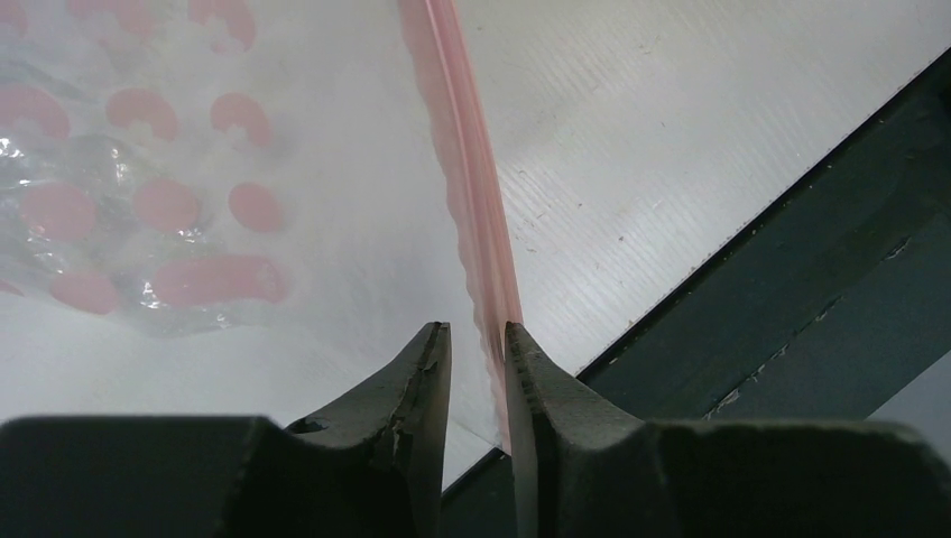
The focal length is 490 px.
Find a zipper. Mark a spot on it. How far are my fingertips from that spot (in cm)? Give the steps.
Where the fingertips would meet: pixel (476, 335), depth ≈ 14.9 cm
Zipper: pixel (471, 168), depth ≈ 24.7 cm
Ahead = object depth - fingertip depth = 24.7 - 14.9 = 9.8 cm
Right of the fingertips ≈ -0.4 cm
Down from the fingertips ≈ -7.2 cm
Total distance = sqrt(ahead^2 + right^2 + down^2) = sqrt(9.8^2 + (-0.4)^2 + (-7.2)^2) = 12.2 cm
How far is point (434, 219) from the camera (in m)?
0.251
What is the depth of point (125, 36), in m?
0.233
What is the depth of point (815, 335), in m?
0.270
